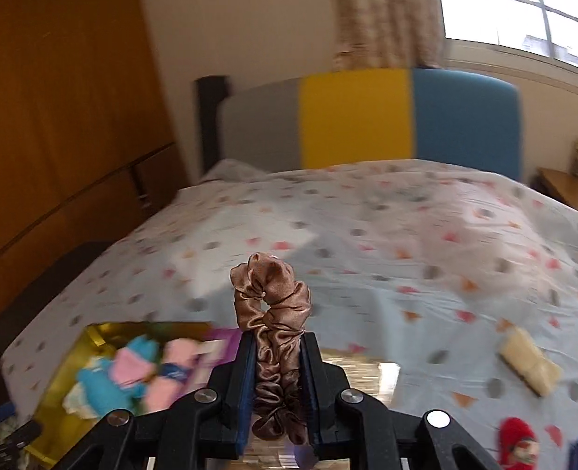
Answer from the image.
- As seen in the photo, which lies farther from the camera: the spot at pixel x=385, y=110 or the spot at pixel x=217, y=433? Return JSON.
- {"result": "spot at pixel x=385, y=110"}
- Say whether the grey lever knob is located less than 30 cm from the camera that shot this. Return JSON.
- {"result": null}
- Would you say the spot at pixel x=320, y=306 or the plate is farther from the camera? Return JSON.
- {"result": null}
